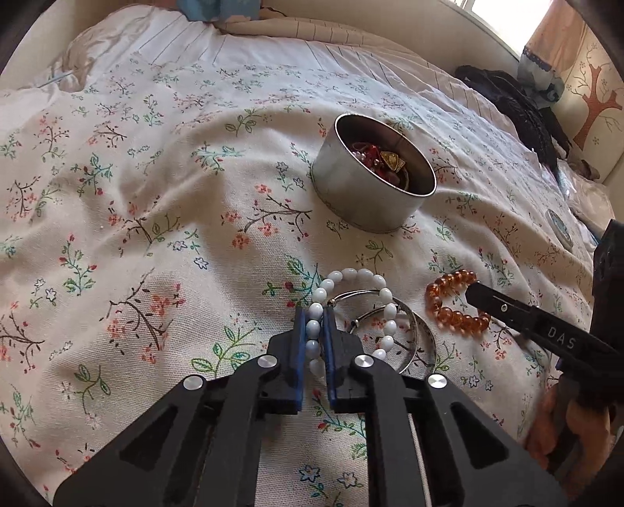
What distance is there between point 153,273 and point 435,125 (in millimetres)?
441

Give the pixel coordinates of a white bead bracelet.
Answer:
(386, 296)

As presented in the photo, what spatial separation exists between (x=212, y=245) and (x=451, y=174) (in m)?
0.255

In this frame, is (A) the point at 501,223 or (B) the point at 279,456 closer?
(B) the point at 279,456

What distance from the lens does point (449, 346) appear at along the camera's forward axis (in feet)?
0.451

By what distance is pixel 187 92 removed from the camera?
0.248m

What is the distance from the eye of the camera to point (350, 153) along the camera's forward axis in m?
0.149

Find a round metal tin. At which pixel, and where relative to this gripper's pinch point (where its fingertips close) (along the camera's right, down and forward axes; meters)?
(367, 195), offset (0.040, -0.075, 0.029)

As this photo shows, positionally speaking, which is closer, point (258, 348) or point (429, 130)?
point (258, 348)

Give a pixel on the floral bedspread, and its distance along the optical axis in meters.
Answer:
(137,234), 0.138 meters

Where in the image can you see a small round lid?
(560,230)

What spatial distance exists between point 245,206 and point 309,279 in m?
0.062

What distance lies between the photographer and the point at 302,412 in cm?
9.8

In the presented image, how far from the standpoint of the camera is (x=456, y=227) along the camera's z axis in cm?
21.5

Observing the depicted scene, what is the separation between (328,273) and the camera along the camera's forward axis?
0.150m

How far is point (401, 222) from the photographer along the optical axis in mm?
187

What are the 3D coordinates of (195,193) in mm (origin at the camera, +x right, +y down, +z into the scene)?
(-79, -42, 149)

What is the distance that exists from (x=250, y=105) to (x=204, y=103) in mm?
71

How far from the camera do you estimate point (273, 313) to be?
127 millimetres

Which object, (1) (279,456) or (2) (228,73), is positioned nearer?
(1) (279,456)

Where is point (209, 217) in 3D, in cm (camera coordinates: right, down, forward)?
(-6.6, -2.4, 14.8)
